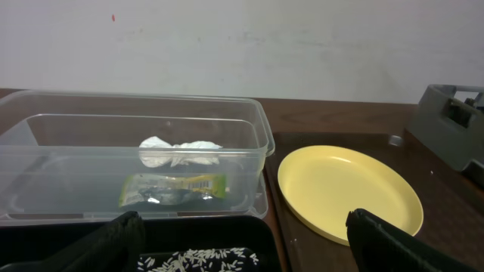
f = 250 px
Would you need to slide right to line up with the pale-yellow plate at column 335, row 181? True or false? true
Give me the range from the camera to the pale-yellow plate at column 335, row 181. about 36.0 cm
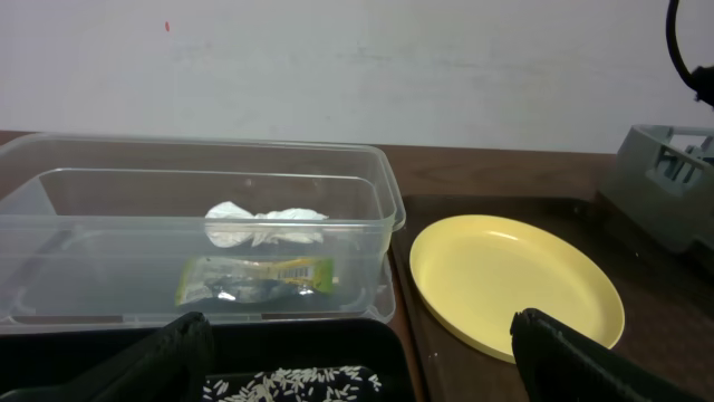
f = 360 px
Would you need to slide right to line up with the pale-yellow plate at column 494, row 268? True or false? true
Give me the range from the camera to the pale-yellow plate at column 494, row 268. about 36.0 cm
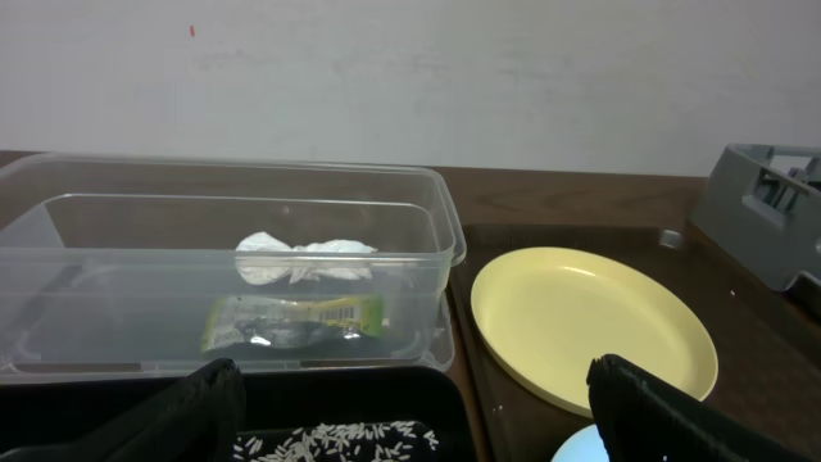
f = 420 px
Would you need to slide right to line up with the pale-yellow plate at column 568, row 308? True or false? true
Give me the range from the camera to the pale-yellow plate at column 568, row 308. about 36.1 cm
